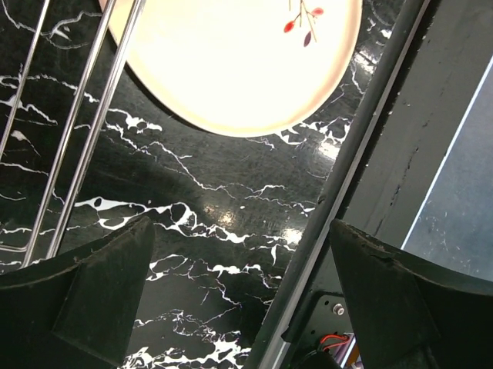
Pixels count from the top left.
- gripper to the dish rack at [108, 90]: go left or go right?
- Left
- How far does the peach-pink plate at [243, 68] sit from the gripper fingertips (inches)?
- 5.6 inches
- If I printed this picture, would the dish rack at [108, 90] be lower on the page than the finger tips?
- No
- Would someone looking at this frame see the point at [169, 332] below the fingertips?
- Yes
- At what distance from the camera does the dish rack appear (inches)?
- 7.5 inches
